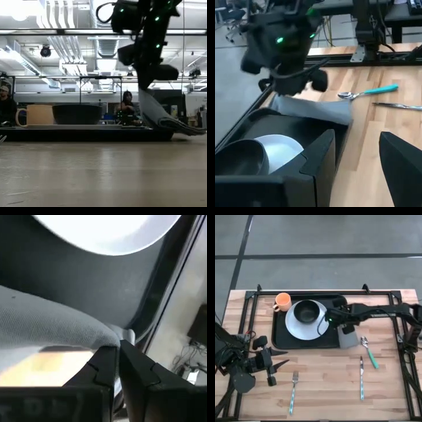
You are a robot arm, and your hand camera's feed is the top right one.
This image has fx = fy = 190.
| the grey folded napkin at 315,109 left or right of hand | left |
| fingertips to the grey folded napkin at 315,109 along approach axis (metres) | 0.374 |
